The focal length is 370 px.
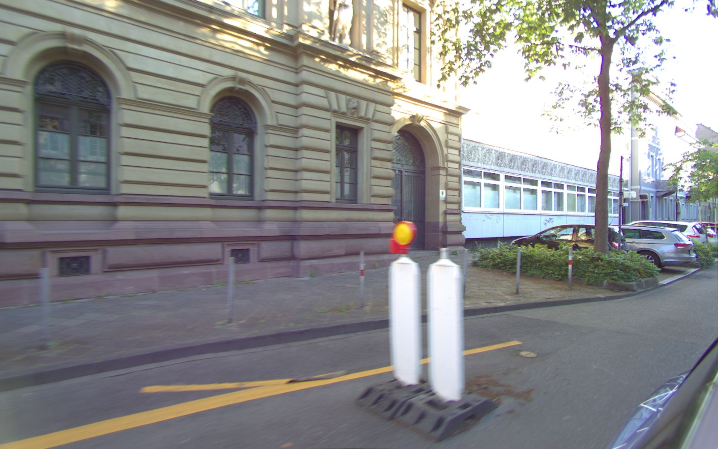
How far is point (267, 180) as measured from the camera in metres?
9.18

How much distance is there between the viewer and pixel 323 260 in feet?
31.8

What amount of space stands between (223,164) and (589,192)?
2432cm

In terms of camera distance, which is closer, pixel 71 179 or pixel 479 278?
pixel 71 179

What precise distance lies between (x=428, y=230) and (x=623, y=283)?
7092 millimetres

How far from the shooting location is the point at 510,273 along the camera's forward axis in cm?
1033

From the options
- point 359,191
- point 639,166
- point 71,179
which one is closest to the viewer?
point 71,179

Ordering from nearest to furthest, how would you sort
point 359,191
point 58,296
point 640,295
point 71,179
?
point 58,296
point 71,179
point 640,295
point 359,191

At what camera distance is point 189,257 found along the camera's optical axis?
7819 millimetres

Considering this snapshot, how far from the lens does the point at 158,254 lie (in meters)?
7.48

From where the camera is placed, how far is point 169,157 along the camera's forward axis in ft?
25.5

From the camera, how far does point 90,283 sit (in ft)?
22.2

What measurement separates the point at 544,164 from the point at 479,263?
465 inches

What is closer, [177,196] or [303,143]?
[177,196]

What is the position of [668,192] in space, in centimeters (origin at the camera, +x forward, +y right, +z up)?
(3645, 3085, 259)

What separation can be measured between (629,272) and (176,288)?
33.9ft

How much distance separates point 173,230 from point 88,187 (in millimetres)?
1775

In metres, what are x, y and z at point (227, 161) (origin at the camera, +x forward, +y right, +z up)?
(9.14, -3.11, 1.39)

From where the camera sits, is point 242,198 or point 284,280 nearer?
point 284,280

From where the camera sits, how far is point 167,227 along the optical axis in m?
7.59

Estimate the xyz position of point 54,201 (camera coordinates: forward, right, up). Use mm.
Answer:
(6843, -5526, 342)

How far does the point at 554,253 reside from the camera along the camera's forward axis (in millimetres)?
10237

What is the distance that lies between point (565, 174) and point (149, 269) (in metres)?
22.4
